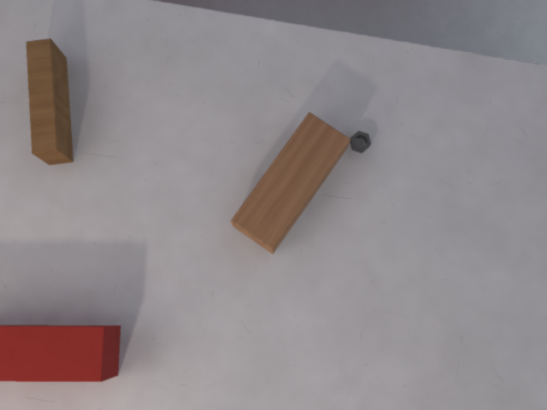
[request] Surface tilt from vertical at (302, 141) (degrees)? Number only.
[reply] 90
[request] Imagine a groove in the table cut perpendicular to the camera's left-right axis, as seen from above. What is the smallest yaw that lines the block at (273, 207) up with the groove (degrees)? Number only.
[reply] 37
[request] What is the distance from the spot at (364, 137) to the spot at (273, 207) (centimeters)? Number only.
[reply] 10.7
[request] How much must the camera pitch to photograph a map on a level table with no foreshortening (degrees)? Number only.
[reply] 11
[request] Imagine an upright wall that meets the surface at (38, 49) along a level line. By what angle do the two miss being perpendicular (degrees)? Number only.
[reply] 0
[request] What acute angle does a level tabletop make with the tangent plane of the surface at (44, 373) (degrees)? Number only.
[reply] 0
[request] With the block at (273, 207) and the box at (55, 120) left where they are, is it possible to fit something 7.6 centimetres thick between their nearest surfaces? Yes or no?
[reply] yes
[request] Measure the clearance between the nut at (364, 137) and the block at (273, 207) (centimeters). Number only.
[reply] 0.5
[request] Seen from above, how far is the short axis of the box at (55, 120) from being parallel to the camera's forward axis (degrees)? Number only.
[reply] 83
